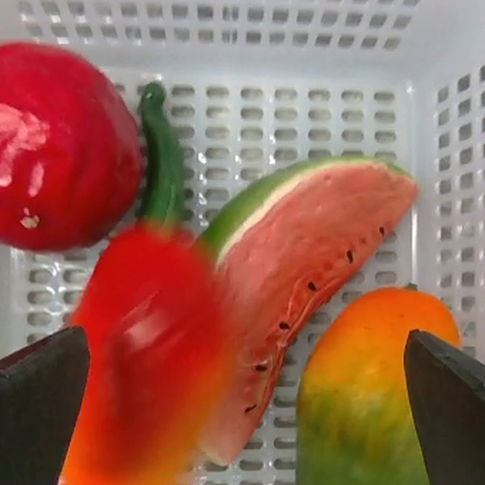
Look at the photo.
Question: Project the centers of the red fruit @ (x=32, y=143) and the watermelon slice @ (x=303, y=264) onto the image's horizontal axis. Which end of the resulting interval, right or left, comes from the watermelon slice @ (x=303, y=264)?
Answer: right

Question: Turning the image 90 degrees clockwise, in which half would the mango @ (x=367, y=435) land, bottom or top?
Answer: bottom

Question: Does a push to the right in the image carry the red fruit @ (x=32, y=143) away from or toward the watermelon slice @ (x=303, y=264)?
Answer: toward

Question: Sliding a ruler held flat across the picture from its top edge downward, which of the red fruit @ (x=32, y=143) or the mango @ (x=367, y=435) does the ruler reach first?
Answer: the red fruit

Question: If you rotated this photo by 180 degrees, would the watermelon slice @ (x=303, y=264) be the higher of the two, compared with the mango @ (x=367, y=435)?
Answer: no

